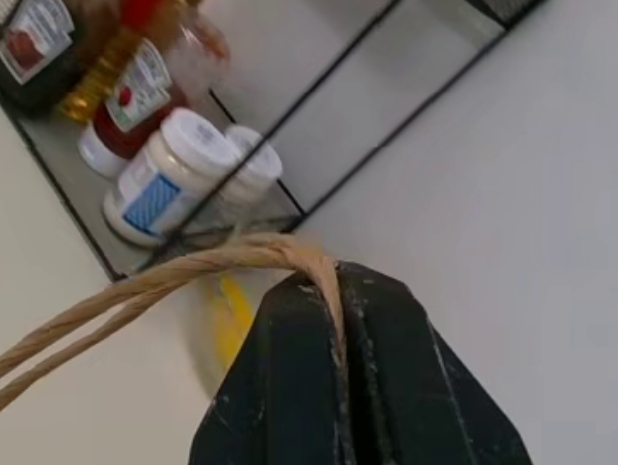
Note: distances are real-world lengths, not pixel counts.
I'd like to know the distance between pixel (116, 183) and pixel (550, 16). Somewhere around 35.8 centimetres.
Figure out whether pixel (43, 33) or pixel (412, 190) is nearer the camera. Pixel (43, 33), by the look of it.
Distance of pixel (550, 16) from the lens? Pixel (550, 16) sits about 52.4 centimetres away.
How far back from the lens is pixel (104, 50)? Somewhere near 51.3 centimetres.
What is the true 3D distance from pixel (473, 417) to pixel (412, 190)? Somewhere around 52.4 centimetres.
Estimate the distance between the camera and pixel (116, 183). 52.6 centimetres.
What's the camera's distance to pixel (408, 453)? Depth: 6.2 centimetres.
